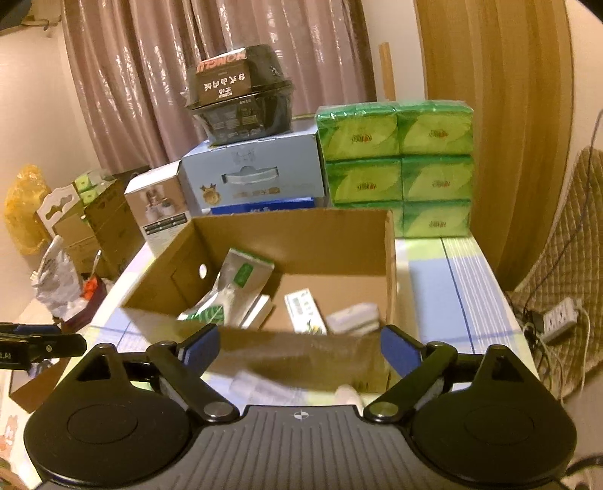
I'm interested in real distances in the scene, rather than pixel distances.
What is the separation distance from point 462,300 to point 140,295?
476 millimetres

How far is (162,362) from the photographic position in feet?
0.249

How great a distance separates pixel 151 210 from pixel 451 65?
76.4cm

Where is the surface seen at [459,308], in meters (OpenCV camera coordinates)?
(0.240, 0.071, 0.374)

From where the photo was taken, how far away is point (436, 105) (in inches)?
14.45

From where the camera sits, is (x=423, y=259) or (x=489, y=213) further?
(x=489, y=213)

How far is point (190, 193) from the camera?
0.593 meters

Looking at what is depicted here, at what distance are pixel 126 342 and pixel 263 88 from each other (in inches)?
20.14

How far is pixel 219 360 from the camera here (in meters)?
0.322

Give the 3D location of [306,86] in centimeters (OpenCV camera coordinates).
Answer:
(3.1, -88.6, 123.2)

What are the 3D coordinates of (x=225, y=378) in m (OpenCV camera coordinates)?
(-0.104, 0.163, 0.360)

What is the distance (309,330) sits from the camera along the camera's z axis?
0.372 meters

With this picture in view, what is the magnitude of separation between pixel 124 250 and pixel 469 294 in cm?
142.7

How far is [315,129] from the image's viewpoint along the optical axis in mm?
467

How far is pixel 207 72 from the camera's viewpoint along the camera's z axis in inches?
15.52

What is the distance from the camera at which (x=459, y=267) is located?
1.427 feet

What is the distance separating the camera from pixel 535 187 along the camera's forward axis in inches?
23.84

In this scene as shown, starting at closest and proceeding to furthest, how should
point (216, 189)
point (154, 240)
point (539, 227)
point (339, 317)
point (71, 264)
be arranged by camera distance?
point (339, 317)
point (216, 189)
point (154, 240)
point (539, 227)
point (71, 264)

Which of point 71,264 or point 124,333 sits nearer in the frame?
point 124,333

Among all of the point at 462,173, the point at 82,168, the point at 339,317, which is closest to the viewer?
the point at 339,317

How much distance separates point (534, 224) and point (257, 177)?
866mm

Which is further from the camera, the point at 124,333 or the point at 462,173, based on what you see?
the point at 124,333

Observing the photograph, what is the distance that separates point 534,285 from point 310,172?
79.8 cm
